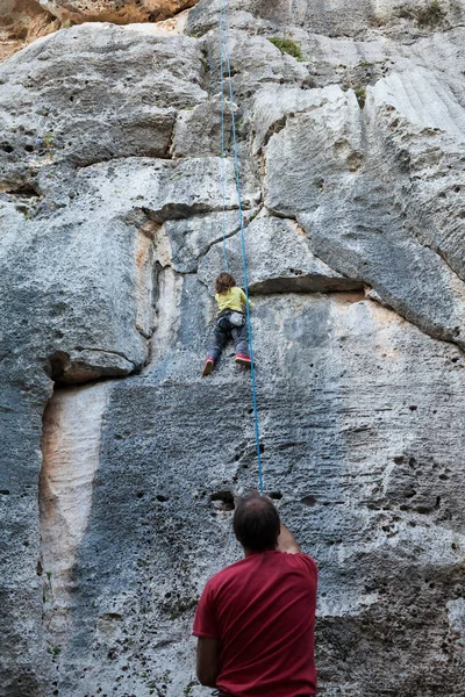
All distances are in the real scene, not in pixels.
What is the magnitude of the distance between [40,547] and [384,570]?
7.62 feet

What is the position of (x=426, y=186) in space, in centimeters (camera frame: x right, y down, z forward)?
(159, -133, 618)

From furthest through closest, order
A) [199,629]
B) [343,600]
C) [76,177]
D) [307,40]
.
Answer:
[307,40] > [76,177] > [343,600] > [199,629]

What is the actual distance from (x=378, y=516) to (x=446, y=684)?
1.07m

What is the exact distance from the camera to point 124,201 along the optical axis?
6926 mm

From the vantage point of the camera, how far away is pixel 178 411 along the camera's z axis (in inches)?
223

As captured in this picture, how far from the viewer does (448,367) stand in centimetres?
555

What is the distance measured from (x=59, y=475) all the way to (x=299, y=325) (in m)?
2.18

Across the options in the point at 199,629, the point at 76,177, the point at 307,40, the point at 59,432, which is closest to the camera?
the point at 199,629

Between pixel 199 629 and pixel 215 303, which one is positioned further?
pixel 215 303

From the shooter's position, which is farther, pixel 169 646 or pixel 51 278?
pixel 51 278

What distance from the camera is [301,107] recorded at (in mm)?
7133

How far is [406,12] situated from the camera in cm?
927

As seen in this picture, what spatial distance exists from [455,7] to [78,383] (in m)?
6.79

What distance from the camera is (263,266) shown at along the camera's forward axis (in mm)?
6328

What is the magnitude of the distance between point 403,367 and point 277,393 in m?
0.96

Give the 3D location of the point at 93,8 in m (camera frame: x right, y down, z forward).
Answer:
(-1.85, -4.53, 9.99)

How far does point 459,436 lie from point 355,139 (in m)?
2.93

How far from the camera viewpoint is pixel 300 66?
8.36m

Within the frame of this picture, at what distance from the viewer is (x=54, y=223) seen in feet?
22.2

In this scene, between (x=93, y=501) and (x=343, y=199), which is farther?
(x=343, y=199)

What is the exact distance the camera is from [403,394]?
17.8 feet

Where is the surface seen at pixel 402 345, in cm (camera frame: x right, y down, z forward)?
(129, -2, 570)
